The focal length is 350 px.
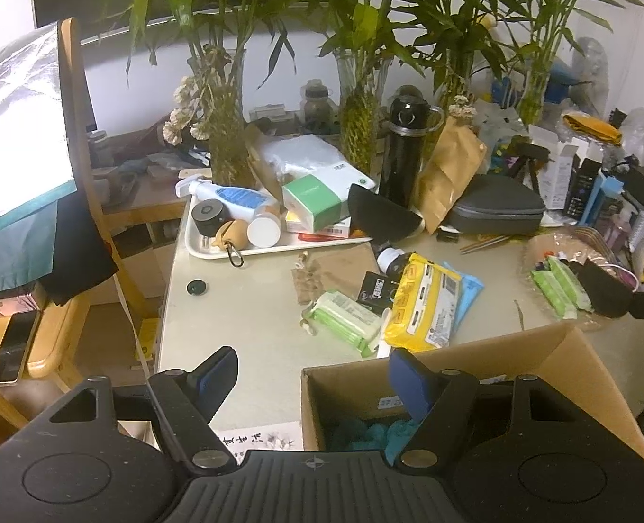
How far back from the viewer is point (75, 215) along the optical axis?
1.781 ft

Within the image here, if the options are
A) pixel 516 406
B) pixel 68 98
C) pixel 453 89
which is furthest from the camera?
pixel 453 89

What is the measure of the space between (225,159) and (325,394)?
0.525 metres

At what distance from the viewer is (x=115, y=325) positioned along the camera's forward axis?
98.6cm

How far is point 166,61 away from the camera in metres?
0.928

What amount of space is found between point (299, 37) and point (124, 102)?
2.040ft

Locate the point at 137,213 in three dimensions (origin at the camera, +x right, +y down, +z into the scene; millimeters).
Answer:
(-491, -132, 843)

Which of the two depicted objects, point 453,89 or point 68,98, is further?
point 453,89

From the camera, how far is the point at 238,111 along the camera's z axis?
608 millimetres

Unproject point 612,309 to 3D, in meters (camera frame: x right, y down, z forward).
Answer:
(0.511, 0.078, 0.455)

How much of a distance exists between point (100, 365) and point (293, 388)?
2.671ft

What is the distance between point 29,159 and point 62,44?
0.259m

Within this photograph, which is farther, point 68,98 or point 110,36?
point 110,36

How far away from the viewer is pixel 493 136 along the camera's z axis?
723mm

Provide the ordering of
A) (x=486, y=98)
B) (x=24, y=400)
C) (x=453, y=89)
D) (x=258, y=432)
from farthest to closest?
(x=486, y=98) > (x=24, y=400) > (x=453, y=89) > (x=258, y=432)

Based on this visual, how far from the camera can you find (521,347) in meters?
0.271

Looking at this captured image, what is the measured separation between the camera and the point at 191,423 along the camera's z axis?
0.230 ft

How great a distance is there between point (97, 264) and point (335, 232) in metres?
0.473

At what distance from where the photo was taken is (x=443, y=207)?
60.3 cm

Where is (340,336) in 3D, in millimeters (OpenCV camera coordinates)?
(25, 99, 461)

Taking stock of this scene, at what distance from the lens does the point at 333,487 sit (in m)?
0.052

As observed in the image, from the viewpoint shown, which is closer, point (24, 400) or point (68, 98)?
point (68, 98)

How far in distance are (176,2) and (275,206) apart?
0.383 meters
